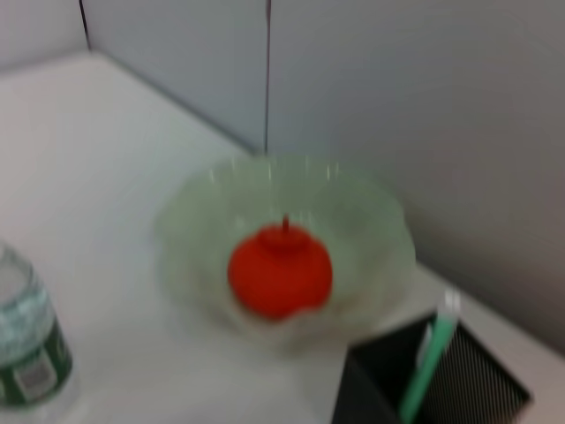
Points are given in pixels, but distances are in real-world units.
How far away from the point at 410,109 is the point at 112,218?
306mm

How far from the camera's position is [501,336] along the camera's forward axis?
1.464ft

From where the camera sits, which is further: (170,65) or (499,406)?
(170,65)

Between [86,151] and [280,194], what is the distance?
249mm

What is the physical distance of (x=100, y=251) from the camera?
50.1 centimetres

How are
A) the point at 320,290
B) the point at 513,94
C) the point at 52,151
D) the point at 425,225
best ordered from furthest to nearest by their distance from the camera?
the point at 52,151, the point at 425,225, the point at 320,290, the point at 513,94

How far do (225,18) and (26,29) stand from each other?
36.1 cm

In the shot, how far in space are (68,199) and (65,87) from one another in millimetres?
259

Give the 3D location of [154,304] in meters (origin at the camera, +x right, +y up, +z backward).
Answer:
(-0.113, -0.077, -0.455)

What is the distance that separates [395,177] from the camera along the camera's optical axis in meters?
0.499

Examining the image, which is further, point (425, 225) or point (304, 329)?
point (425, 225)

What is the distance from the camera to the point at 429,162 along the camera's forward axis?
462 millimetres

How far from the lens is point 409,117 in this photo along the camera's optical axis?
454 mm

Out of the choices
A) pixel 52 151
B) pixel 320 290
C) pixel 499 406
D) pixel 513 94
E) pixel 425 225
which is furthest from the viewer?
pixel 52 151

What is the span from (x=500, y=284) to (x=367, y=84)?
211 millimetres

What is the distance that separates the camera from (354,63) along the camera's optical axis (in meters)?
0.471

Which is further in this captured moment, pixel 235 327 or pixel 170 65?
pixel 170 65

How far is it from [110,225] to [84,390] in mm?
182

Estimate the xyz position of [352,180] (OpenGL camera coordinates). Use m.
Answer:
(0.063, 0.032, -0.522)

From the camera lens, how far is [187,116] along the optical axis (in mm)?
702

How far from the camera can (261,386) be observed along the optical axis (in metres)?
0.400

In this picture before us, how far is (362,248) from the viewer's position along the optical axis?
0.492 metres

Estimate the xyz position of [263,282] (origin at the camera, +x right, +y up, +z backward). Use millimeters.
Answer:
(-20, -54, -421)
